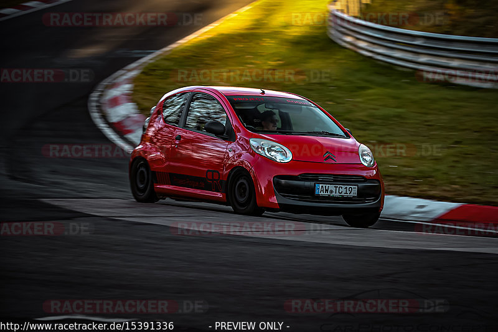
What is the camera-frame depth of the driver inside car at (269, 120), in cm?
1925.0
